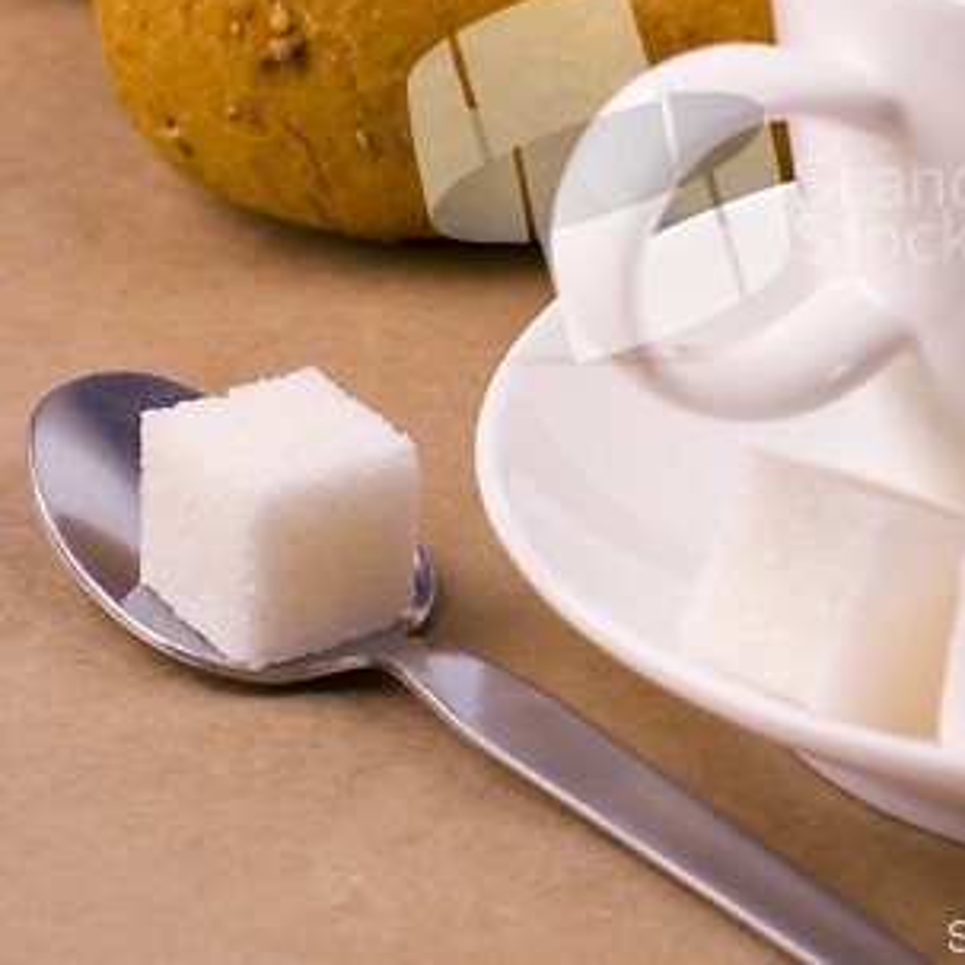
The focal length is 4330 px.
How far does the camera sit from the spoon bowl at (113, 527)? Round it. 37 cm
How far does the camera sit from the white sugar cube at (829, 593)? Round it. 31 cm
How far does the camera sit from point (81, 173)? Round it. 45 cm
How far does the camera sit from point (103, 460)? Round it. 37 cm
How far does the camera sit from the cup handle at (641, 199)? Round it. 31 cm
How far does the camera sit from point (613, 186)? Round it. 31 cm
